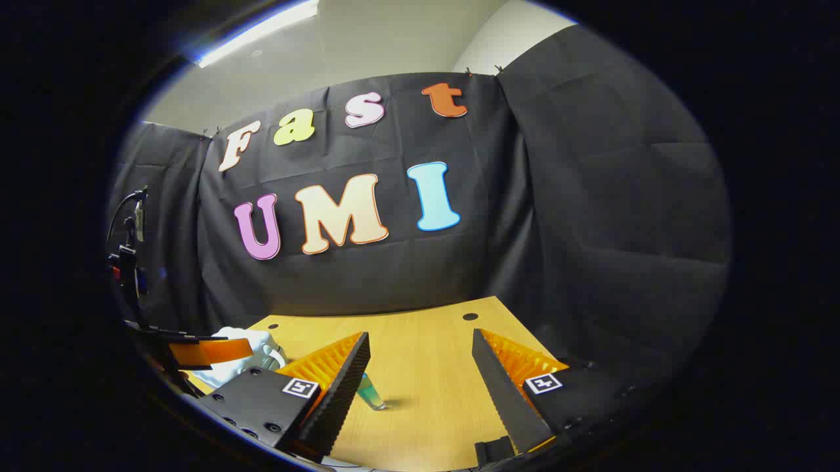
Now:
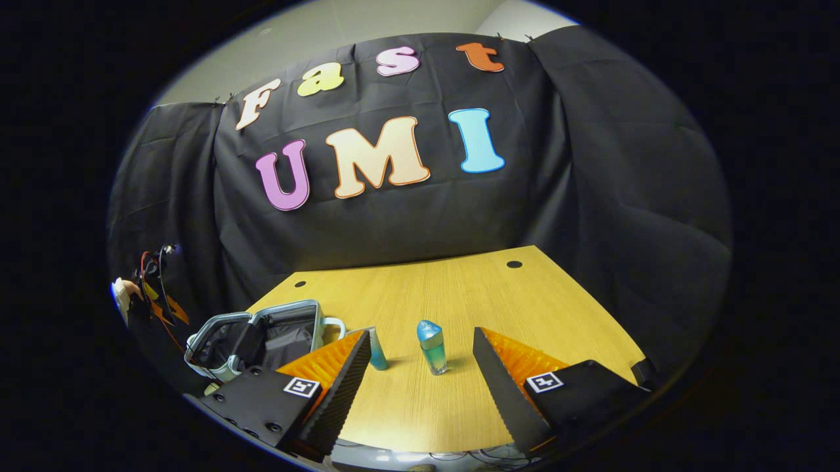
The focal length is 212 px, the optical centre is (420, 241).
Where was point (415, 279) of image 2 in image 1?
[373, 332]
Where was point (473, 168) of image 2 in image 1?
[429, 226]
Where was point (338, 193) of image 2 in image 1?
[305, 248]
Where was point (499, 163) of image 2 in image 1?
[455, 219]
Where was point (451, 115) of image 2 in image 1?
[410, 171]
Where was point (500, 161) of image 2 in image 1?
[455, 217]
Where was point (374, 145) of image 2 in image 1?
[337, 204]
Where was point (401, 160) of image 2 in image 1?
[361, 219]
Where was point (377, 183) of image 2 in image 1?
[339, 242]
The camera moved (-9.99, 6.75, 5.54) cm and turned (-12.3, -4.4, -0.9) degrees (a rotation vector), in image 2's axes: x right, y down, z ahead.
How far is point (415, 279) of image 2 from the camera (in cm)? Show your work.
Match in image 1: (373, 332)
Lens distortion: too large to triangulate
Estimated depth ≈ 72.3 cm
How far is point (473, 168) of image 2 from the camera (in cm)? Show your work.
Match in image 1: (429, 226)
Lens distortion: too large to triangulate
Estimated depth ≈ 75.7 cm
